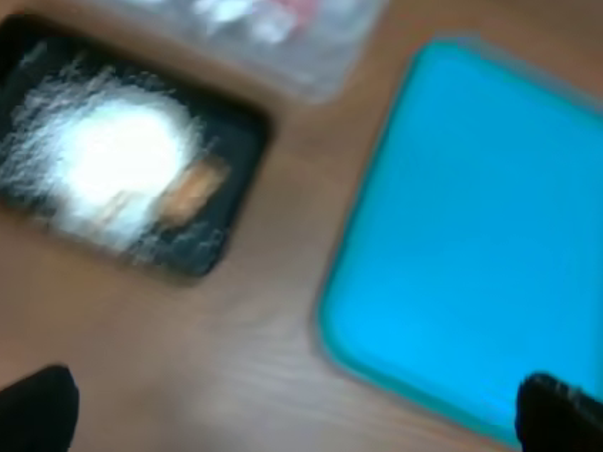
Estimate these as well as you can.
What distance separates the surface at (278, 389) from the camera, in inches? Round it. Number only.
16
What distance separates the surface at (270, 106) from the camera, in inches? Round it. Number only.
19
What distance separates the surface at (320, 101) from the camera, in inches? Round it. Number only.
20
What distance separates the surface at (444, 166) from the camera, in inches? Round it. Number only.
20
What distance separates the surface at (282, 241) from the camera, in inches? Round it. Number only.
17
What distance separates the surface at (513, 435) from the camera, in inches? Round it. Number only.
17
